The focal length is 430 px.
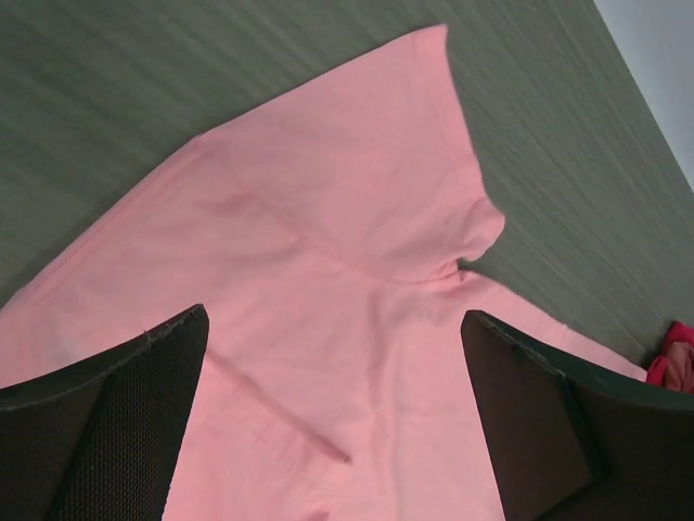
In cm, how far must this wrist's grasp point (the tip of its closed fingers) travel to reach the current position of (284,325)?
12.6

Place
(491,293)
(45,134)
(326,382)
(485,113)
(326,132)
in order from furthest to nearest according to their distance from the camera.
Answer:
(491,293), (485,113), (326,382), (326,132), (45,134)

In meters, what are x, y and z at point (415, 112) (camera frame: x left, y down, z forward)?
(-0.046, -0.103, 0.291)

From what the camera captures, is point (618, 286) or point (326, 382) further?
point (618, 286)

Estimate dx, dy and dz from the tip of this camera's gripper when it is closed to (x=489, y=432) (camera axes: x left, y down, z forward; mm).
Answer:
(-44, 30, -28)

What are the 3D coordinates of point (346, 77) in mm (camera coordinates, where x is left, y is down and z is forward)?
(1, -113, 260)

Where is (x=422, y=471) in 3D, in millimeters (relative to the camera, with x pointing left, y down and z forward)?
(-63, 176, 356)

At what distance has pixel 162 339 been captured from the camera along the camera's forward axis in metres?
0.109

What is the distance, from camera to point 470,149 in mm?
321

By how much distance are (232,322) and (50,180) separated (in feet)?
0.378

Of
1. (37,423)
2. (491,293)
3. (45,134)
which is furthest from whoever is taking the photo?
(491,293)

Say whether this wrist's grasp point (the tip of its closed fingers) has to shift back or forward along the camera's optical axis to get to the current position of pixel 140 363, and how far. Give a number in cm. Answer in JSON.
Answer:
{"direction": "back", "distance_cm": 5.3}

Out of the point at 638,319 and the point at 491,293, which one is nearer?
the point at 491,293

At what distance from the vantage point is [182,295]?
23.3 cm

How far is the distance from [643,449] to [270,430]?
24.8 cm

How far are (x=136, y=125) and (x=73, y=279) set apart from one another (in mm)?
81

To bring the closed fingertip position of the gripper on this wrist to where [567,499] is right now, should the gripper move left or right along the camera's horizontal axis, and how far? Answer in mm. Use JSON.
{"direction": "right", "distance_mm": 46}

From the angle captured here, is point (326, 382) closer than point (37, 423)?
No

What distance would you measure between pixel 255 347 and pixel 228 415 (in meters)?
0.044

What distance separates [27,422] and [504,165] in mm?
347

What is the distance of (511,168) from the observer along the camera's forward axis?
34.8 centimetres

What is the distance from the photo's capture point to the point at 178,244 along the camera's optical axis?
8.95 inches

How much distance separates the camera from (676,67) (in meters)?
0.397

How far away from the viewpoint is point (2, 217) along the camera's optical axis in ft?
0.615

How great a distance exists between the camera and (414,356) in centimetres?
32.9

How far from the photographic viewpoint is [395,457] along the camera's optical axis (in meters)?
0.337

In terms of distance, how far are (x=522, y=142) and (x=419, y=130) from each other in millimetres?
109
